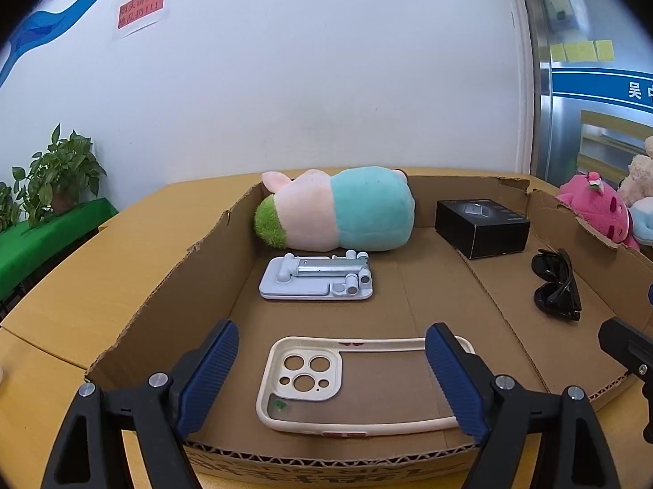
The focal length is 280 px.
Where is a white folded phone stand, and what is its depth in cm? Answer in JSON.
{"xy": [316, 276], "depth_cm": 26.4}
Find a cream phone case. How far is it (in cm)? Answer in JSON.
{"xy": [357, 386], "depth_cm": 16.9}
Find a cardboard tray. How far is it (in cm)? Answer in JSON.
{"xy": [159, 296], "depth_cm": 14.0}
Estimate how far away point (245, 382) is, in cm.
17.2
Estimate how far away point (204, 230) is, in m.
0.439
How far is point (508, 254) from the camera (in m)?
0.311
